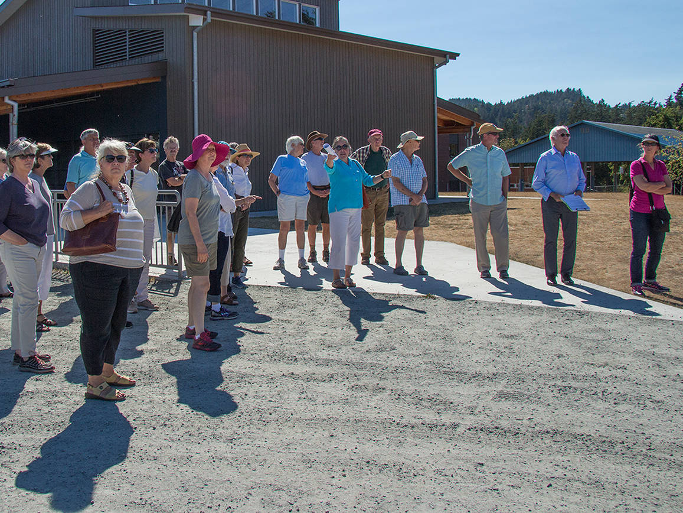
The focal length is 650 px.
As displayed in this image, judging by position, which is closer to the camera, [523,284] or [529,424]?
[529,424]

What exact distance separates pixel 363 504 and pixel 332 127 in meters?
18.5

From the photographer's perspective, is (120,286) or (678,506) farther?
(120,286)

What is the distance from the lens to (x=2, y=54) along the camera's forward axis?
25.2 metres

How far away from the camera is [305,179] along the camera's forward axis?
9085 mm

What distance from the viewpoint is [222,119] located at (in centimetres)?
1798

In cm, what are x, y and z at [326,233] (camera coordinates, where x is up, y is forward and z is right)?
(35, 973, -22)

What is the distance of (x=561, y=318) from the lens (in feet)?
21.3

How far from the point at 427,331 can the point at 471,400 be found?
178 cm

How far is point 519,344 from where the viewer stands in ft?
18.5

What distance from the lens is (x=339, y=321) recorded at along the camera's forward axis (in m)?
6.48

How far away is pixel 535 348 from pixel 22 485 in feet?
13.2

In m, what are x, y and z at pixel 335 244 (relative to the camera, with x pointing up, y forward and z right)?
(0.15, 7.91, -0.07)

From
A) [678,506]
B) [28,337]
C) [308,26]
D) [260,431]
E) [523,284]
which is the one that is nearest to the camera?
[678,506]

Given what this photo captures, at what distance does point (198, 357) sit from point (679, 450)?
3.51 meters

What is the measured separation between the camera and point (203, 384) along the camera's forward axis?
464 cm

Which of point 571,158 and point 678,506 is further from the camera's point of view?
point 571,158

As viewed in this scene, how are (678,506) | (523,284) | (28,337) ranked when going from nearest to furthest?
(678,506) → (28,337) → (523,284)

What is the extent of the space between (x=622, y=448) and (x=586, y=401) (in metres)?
0.72

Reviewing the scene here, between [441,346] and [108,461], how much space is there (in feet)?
10.1

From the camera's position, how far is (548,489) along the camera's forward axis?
3098mm

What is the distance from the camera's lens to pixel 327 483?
3.15 meters

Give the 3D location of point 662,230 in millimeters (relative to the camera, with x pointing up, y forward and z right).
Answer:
(307, 7649, 3755)
